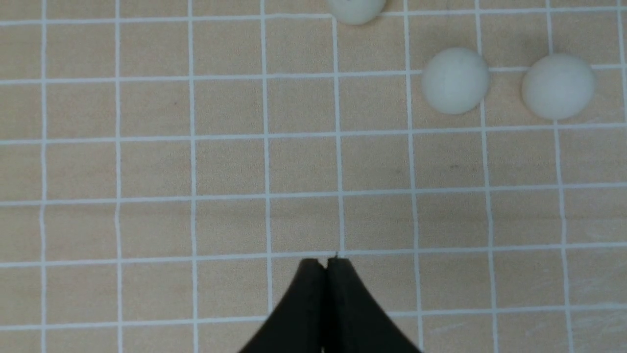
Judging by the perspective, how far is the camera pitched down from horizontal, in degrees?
86
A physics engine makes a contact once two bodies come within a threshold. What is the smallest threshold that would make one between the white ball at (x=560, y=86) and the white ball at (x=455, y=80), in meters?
0.028
